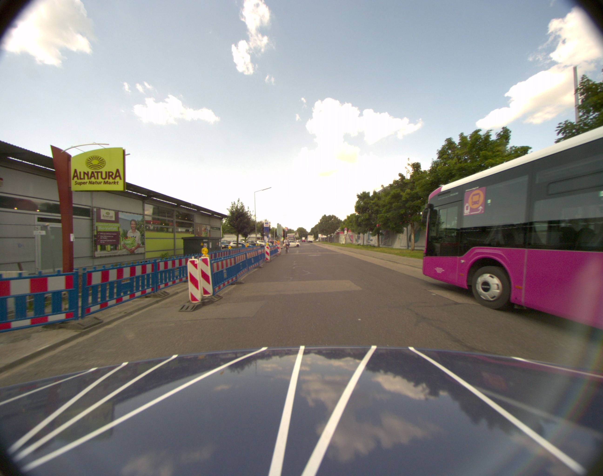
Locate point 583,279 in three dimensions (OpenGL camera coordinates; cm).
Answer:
(416, -58, -313)

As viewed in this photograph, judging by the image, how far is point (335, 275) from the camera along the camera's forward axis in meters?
9.59

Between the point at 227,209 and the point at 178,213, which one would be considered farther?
the point at 227,209

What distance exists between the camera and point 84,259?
36.4 ft

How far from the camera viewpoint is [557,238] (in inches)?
220

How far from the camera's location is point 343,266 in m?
12.5

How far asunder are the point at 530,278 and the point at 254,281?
8.06 m

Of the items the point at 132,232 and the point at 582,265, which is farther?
the point at 132,232

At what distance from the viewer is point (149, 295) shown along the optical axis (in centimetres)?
604

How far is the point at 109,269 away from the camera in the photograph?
1244 cm

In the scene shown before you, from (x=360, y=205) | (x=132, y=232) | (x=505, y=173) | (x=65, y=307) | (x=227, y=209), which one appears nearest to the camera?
(x=505, y=173)

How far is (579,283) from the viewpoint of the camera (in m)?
3.18

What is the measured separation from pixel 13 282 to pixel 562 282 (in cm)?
1098

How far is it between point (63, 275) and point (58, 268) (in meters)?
0.67

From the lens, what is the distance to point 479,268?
5161mm

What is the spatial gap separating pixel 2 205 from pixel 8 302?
8957mm

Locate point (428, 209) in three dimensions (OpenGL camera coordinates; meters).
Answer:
(4.17, 1.04, -7.00)

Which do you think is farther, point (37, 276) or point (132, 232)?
point (132, 232)

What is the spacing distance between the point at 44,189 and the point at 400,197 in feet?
81.3

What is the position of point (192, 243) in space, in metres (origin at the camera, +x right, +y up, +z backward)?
(-9.17, -0.30, -17.64)

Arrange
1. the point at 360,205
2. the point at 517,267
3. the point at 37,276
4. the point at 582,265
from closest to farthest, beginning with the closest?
the point at 582,265 → the point at 517,267 → the point at 37,276 → the point at 360,205

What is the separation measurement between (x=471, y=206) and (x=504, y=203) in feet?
7.76

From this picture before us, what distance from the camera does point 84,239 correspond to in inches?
436
